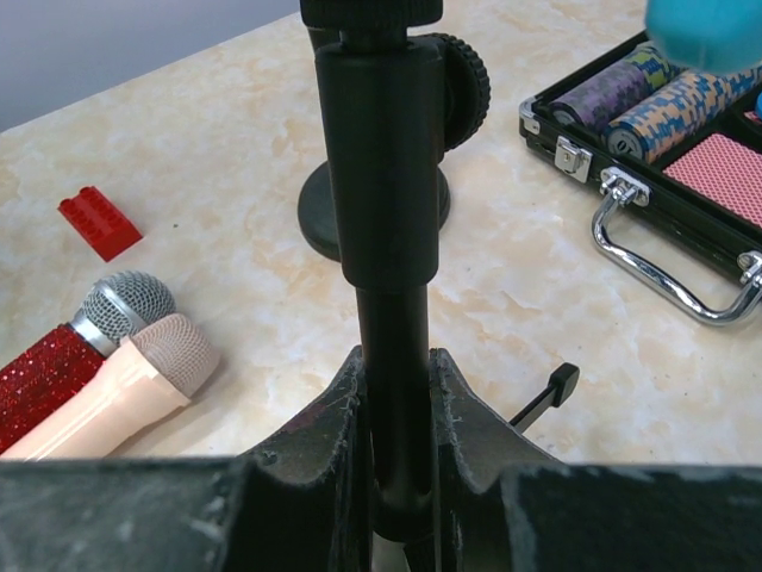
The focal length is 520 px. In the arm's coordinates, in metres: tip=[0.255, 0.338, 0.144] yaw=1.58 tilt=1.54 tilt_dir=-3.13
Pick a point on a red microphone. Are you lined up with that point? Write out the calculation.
Red microphone: at (1, 410)
Going straight down, the gripper lands at: (406, 360)
Offset right in the picture ≈ -0.226 m
Offset up in the picture ≈ 0.041 m (measured in the arm's xy plane; from this camera angle, the point appears below the landing spot)
Picture right, in the arm's axes = (cos(yaw), sin(yaw)) = (cos(1.58), sin(1.58)) = (-0.009, 1.000)
Picture up, in the arm's axes = (-sin(yaw), cos(yaw)) = (-1.000, -0.009)
Move = offset right × picture right + offset up × picture up = -0.226 × (-0.009, 1.000) + 0.041 × (-1.000, -0.009) = (-0.039, -0.226) m
Target = tip + move = (0.255, 0.338) + (-0.039, -0.226) = (0.216, 0.112) m
Length of the move = √((-0.039)² + (-0.226)²) = 0.229 m
Lined up (within 0.02 m)? 0.229 ≥ 0.02, so no
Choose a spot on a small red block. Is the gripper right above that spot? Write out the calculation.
Small red block: at (106, 229)
Going straight down, the gripper lands at: (406, 360)
Offset right in the picture ≈ -0.235 m
Offset up in the picture ≈ 0.191 m
Picture right, in the arm's axes = (cos(yaw), sin(yaw)) = (cos(1.58), sin(1.58)) = (-0.009, 1.000)
Picture up, in the arm's axes = (-sin(yaw), cos(yaw)) = (-1.000, -0.009)
Move = offset right × picture right + offset up × picture up = -0.235 × (-0.009, 1.000) + 0.191 × (-1.000, -0.009) = (-0.189, -0.237) m
Target = tip + move = (0.255, 0.338) + (-0.189, -0.237) = (0.066, 0.101) m
Length of the move = √((-0.189)² + (-0.237)²) = 0.303 m
Lined up (within 0.02 m)? 0.303 ≥ 0.02, so no
